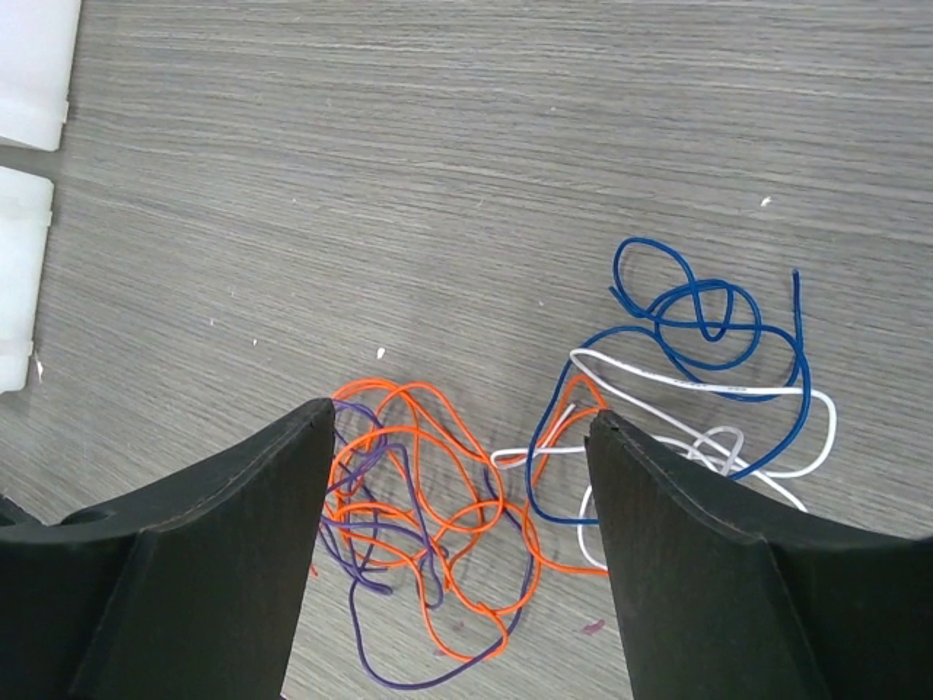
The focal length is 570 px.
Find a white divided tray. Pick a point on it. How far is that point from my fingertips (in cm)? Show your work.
Where the fingertips would meet: pixel (458, 418), depth ≈ 14.9 cm
White divided tray: pixel (24, 193), depth ≈ 36.2 cm
Ahead = object depth - fingertip depth = 36.2 - 14.9 = 21.3 cm
Right of the fingertips ≈ -28.2 cm
Down from the fingertips ≈ -11.8 cm
Straight-line distance = √(ahead² + right² + down²) = √(21.3² + (-28.2)² + (-11.8)²) = 37.3 cm
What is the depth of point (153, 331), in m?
0.340
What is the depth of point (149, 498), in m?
0.084
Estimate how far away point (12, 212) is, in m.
0.356
